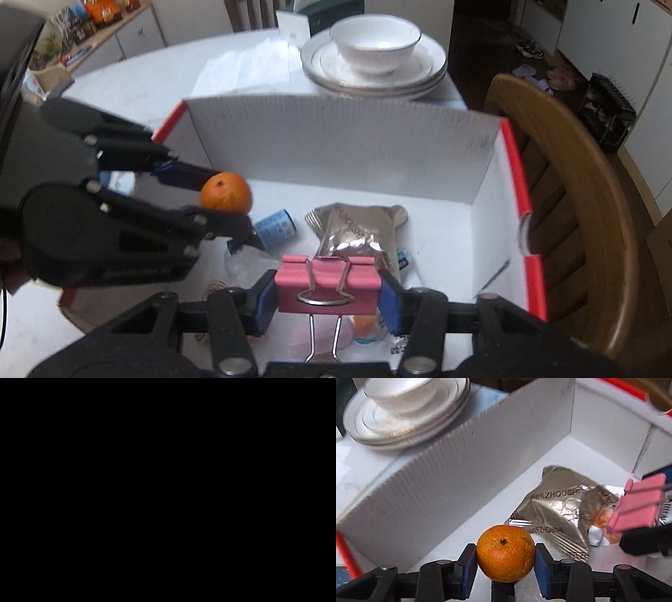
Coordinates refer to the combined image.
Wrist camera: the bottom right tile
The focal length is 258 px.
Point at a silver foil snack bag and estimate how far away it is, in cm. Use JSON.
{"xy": [562, 507], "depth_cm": 22.1}
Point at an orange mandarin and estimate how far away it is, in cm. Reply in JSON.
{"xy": [505, 557], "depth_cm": 13.5}
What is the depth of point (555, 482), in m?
0.24
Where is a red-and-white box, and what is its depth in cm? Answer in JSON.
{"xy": [473, 451], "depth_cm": 21.8}
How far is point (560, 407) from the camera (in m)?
0.28
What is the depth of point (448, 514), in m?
0.24
